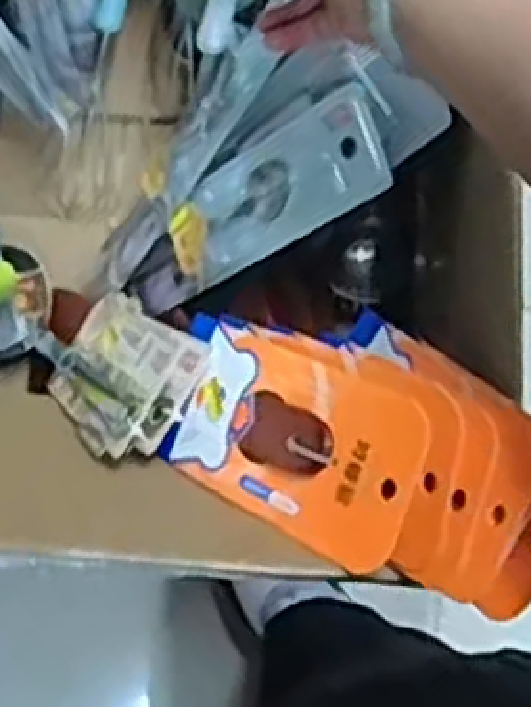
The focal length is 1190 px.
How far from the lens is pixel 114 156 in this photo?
82.6 centimetres

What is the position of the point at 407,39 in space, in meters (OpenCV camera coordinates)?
(0.060, -0.132, 0.497)

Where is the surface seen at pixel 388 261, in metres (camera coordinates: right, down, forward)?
(0.084, -0.064, 0.830)

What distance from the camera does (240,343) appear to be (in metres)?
0.614

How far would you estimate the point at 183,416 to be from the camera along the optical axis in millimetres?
623

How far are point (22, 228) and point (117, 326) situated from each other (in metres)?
0.170

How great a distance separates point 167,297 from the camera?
774 mm

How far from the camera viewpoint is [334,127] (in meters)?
0.669

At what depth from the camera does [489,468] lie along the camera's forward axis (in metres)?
0.512

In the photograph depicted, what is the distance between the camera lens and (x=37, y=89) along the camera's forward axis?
0.781 meters

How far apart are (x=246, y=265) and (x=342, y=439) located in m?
0.195

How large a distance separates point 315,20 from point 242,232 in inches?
5.67

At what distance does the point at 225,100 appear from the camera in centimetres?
72.4

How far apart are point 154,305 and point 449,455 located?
306 mm

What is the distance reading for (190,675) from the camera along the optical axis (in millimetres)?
1284

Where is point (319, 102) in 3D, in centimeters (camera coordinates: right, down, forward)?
(3.2, -14.7, 69.3)
